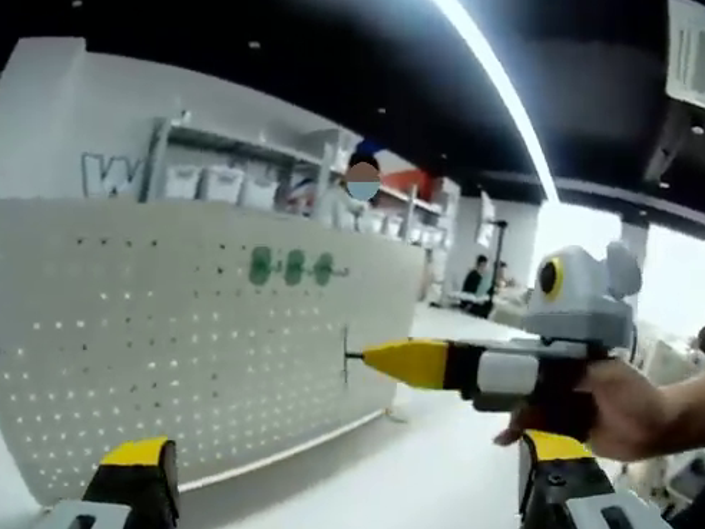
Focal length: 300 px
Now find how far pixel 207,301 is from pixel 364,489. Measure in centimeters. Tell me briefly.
A straight line from pixel 364,489 to pixel 207,301 would be 35.6cm long.
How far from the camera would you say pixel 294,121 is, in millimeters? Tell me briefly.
Pixel 294,121 appears at a camera distance of 3042mm.
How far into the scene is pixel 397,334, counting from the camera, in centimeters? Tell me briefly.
The estimated depth of pixel 397,334 from the camera is 59.4cm.
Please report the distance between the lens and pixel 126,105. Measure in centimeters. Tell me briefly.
The distance between the lens and pixel 126,105 is 178.1cm.
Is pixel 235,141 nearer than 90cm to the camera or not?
No
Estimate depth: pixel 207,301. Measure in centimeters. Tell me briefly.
The camera sees pixel 207,301 at a depth of 30.0cm.
